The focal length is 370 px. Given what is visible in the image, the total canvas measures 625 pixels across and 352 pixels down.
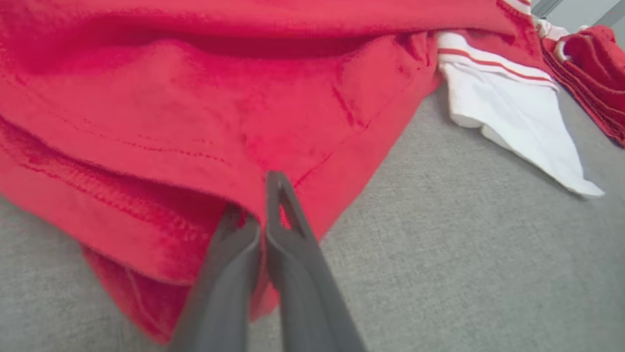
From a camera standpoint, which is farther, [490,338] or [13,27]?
[490,338]

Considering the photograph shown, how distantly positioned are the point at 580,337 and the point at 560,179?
0.307 ft

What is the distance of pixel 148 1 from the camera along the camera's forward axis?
13.9 centimetres

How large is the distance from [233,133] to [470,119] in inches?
5.95

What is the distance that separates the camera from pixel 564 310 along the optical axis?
20.1 centimetres

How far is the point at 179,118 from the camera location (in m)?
0.126

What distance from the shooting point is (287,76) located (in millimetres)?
176

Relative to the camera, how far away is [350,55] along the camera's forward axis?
198 mm

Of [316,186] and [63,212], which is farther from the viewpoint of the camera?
[316,186]

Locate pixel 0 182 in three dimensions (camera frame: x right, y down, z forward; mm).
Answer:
(-97, 3, 106)

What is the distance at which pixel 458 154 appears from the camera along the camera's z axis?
22.1cm

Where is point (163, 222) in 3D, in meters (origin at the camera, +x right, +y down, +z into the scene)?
(-0.046, 0.015, 0.114)

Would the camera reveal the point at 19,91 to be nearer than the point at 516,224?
Yes

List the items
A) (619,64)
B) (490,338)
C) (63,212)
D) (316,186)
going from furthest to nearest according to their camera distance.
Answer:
(619,64) → (490,338) → (316,186) → (63,212)

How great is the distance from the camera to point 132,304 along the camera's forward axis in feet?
0.362

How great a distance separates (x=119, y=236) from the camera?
109 millimetres

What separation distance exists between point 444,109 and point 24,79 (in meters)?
0.221

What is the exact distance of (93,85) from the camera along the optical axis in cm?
12.8

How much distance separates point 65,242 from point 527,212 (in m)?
0.223

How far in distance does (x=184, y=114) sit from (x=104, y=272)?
56mm

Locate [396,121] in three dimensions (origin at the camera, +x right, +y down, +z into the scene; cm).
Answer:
(3.9, -2.5, 17.8)

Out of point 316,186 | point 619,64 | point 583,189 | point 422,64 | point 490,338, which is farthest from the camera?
point 619,64

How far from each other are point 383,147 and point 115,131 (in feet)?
0.358
